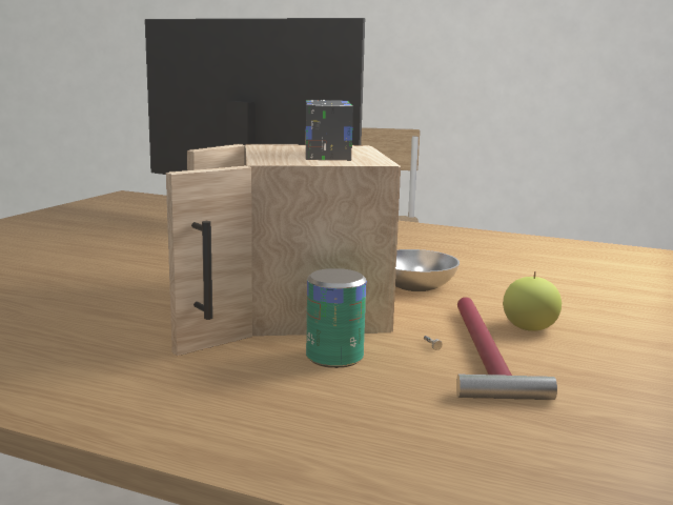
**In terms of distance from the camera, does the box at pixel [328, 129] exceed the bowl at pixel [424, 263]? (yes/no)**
No.

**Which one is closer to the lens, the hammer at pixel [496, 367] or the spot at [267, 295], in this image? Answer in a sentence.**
It looks like the hammer at pixel [496, 367] is nearer.

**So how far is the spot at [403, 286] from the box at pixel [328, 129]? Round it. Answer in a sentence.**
It comes to 32 centimetres.

